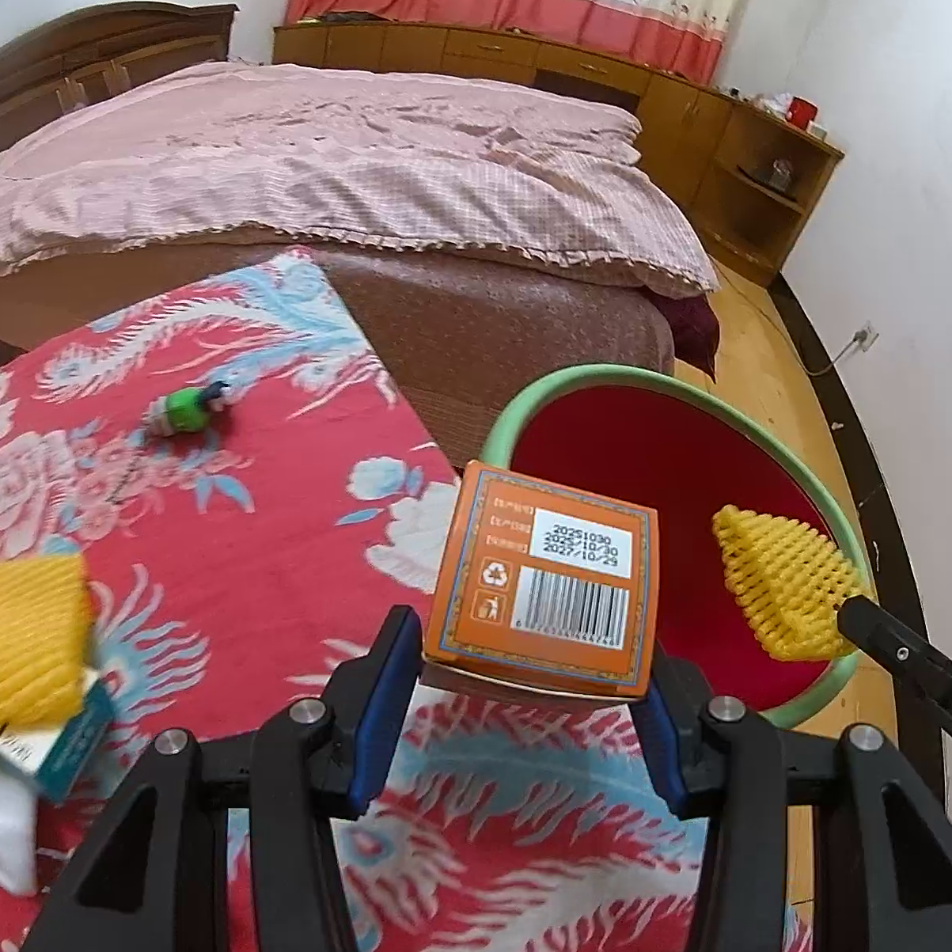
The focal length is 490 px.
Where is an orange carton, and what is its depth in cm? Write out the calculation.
Pixel: (544, 606)
Edge pixels: (440, 570), (655, 615)
Span in the image = √((655 − 440)² + (615 − 570)²) = 220 px
Actual span ≈ 4.3 cm
Depth = focal length × actual span / span in the image = 490 × 4.3 / 220 = 9.6 cm
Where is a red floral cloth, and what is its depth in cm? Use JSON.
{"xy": [517, 856], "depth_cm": 12.3}
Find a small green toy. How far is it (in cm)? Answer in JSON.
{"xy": [187, 410], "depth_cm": 17.7}
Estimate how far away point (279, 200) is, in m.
0.505
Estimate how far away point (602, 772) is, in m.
0.146
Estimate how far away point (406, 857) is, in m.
0.116
